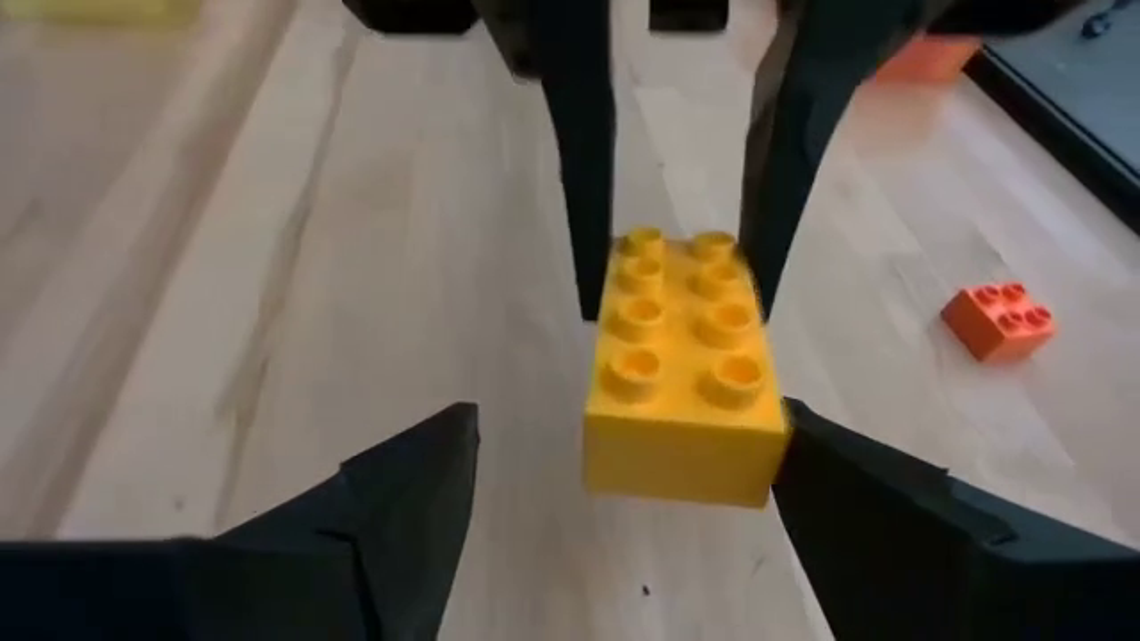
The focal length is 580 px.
Would the yellow block near column 686, row 424 need a longer hook than the small orange block near column 1000, row 323 to pull it in to the camera?

No.

A vertical partition drawn in the image halfway between the small orange block near column 1000, row 323 and the yellow block near column 686, row 424 splits the picture in two. Which part holds the small orange block near column 1000, row 323: right or left?

Right.

If the yellow block near column 686, row 424 were turned to face toward the small orange block near column 1000, row 323, which way would it face in the image, left or right?

Right.

